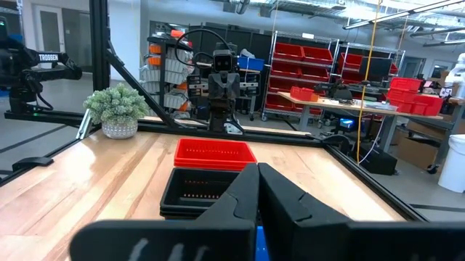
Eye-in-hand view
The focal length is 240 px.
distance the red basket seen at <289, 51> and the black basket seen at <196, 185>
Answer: about 4.39m
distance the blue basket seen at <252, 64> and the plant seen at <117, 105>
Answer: about 3.76m
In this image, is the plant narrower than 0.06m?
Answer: no
